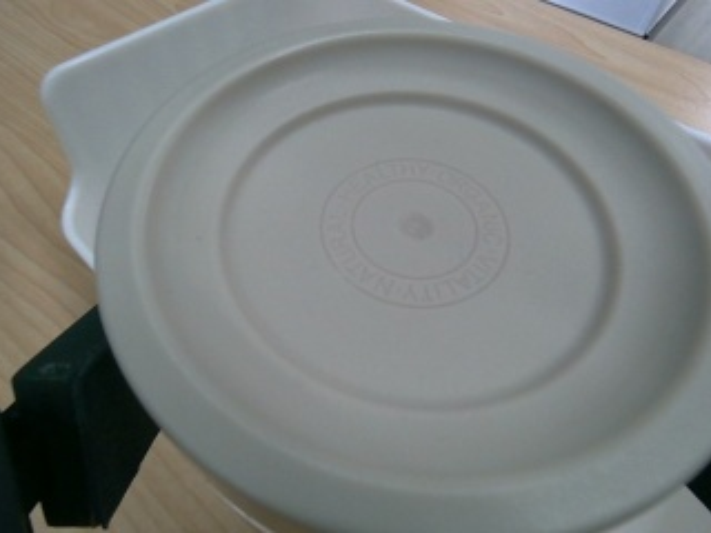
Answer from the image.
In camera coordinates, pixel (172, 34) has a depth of 18.0 centimeters.
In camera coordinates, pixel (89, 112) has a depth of 16.4 centimeters.
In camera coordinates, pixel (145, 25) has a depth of 34.4 centimeters.
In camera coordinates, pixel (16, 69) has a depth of 30.6 centimeters.
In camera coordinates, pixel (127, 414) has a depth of 7.6 centimeters.
